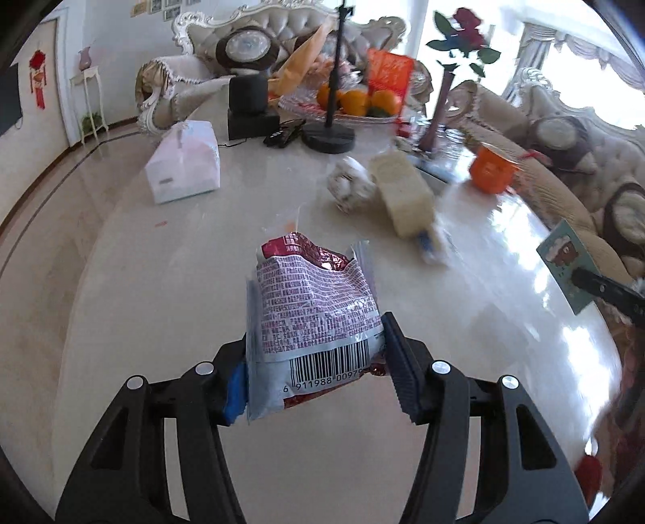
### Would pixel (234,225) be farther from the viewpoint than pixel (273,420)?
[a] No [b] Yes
[b] Yes

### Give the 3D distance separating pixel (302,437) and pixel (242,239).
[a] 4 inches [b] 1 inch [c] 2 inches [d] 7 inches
[d] 7 inches

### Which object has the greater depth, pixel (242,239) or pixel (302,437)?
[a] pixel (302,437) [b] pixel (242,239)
[b] pixel (242,239)

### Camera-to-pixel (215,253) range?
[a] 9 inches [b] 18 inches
[a] 9 inches

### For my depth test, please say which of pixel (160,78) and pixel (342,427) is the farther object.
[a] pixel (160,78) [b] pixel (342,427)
[a] pixel (160,78)

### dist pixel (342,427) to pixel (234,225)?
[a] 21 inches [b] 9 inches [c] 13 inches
[b] 9 inches

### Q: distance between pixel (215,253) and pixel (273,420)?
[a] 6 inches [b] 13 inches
[a] 6 inches

